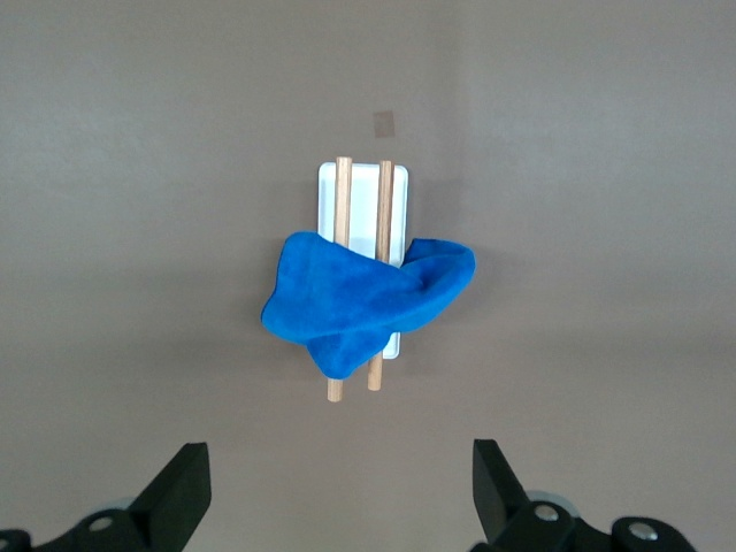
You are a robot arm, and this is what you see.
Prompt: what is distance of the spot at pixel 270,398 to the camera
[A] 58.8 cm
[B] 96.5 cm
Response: A

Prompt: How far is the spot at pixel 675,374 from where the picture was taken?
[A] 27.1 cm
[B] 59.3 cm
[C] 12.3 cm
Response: B

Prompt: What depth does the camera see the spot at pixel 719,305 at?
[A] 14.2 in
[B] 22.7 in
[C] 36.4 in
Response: B

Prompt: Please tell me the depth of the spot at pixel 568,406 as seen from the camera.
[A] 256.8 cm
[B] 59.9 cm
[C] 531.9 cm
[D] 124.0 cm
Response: B

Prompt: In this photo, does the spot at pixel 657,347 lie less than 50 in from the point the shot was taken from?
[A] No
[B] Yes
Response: B

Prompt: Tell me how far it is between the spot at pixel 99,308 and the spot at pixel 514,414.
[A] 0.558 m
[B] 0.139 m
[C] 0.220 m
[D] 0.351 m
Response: A

